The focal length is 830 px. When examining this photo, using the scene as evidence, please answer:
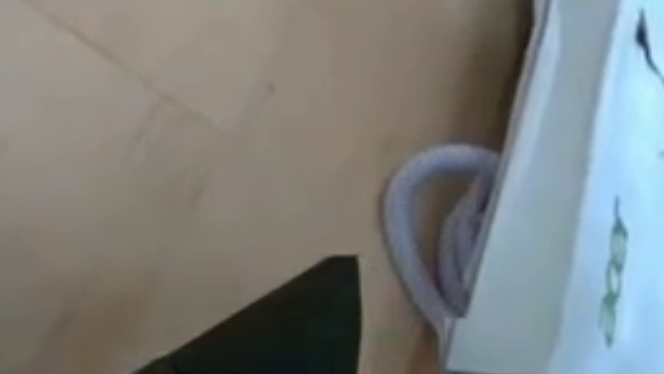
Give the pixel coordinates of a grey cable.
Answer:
[438, 232]

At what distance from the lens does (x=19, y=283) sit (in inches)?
3.97

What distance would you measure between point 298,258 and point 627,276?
1.85 inches

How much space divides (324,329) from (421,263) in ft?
0.147

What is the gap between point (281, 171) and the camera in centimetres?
12.3

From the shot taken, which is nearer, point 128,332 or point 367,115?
point 128,332

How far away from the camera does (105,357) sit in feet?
0.346

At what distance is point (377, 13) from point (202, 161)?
42 millimetres

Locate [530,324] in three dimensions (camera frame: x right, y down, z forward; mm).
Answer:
(24, 17, 100)

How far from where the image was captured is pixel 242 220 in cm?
11.8

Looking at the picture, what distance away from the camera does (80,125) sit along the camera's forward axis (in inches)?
4.22

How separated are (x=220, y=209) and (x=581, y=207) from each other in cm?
4.9

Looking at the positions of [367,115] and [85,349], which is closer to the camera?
[85,349]

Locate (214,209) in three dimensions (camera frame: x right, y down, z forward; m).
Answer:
(-0.015, 0.003, 0.116)

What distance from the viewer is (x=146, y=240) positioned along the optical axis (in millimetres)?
110

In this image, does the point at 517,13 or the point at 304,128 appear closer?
the point at 304,128

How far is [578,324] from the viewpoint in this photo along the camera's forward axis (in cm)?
10.0

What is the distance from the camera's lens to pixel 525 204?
10.8 cm
